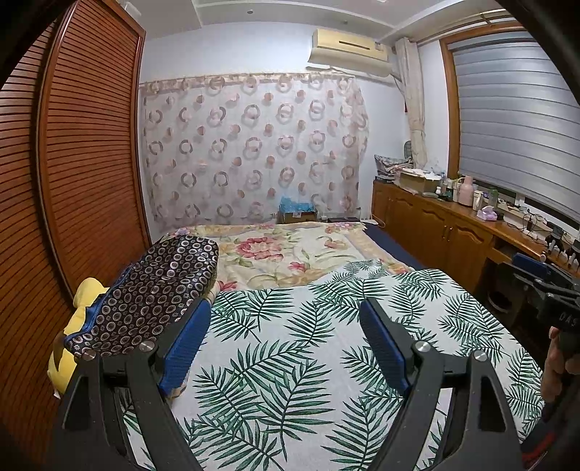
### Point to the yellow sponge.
not in view

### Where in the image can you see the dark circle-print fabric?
(152, 290)

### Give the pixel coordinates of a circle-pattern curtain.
(254, 145)

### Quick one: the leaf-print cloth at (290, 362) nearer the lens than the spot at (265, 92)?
yep

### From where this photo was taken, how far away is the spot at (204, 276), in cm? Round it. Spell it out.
thirty-five centimetres

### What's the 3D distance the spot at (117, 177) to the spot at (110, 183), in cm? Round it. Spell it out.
eight centimetres

